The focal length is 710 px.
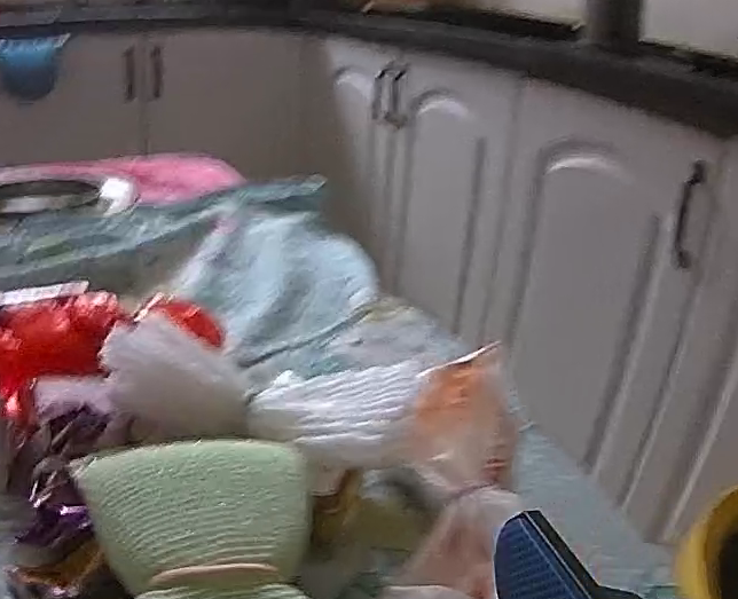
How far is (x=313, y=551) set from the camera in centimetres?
27.8

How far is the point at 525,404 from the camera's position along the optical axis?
112.2 centimetres

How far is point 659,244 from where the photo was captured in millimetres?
836

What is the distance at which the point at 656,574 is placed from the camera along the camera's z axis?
0.292 metres

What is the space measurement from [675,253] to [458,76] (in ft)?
1.779

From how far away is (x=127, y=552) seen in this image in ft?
0.688

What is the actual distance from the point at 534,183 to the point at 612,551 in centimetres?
81.1

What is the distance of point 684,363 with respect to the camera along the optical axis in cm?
81.4

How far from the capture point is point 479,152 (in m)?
1.166

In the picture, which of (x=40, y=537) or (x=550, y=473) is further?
(x=550, y=473)

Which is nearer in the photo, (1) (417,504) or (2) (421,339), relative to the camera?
(1) (417,504)

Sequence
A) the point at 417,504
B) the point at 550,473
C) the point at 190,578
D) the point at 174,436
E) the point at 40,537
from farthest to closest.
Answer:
the point at 550,473 > the point at 417,504 > the point at 174,436 > the point at 40,537 > the point at 190,578

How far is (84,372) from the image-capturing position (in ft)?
1.061

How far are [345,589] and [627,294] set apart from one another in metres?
0.741

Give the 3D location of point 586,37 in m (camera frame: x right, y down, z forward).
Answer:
(0.448, -0.508, 1.279)

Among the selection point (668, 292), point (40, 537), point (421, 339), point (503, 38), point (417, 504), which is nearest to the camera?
point (40, 537)

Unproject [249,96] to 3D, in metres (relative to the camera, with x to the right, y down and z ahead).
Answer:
(-0.286, -0.510, 1.695)

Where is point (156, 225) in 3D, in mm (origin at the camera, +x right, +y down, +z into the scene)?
(-183, -66, 588)

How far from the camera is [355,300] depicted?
49.4cm

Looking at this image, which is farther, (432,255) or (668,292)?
(432,255)

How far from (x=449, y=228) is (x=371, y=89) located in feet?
1.297

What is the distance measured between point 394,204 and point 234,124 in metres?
0.523

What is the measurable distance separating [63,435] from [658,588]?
27.5 cm
